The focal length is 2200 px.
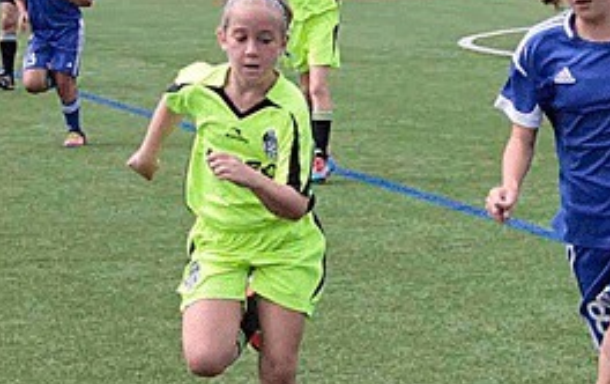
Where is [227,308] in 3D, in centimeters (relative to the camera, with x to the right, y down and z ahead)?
(-25, 37, 706)

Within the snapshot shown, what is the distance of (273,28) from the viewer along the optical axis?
23.0 feet

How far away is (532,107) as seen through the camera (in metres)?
6.93

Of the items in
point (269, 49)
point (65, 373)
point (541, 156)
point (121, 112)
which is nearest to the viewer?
point (269, 49)

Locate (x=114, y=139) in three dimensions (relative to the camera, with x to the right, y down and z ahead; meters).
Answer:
(-1.49, -0.40, 17.25)

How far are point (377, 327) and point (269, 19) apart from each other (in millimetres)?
3033

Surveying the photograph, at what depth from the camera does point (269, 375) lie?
7051 mm

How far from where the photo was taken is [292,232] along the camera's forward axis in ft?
23.6

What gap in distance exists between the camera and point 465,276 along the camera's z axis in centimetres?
1100

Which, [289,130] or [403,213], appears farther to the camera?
[403,213]

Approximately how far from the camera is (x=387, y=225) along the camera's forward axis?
12759 mm

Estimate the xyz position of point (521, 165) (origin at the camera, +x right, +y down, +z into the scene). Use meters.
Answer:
(0.68, -0.08, 6.88)

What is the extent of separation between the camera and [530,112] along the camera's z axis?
6.93m

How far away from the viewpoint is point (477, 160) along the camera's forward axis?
15.6 meters

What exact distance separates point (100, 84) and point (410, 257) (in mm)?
10875

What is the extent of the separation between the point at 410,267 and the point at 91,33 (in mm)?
19127

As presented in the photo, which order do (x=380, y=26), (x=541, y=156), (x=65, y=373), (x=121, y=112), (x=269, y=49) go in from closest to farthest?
(x=269, y=49), (x=65, y=373), (x=541, y=156), (x=121, y=112), (x=380, y=26)

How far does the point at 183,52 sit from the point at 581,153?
19.8 metres

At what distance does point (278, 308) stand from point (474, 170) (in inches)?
321

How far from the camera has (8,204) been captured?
13.7 m

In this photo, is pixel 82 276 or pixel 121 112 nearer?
pixel 82 276

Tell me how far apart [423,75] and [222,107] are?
51.1ft

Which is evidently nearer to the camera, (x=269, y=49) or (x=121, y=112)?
(x=269, y=49)
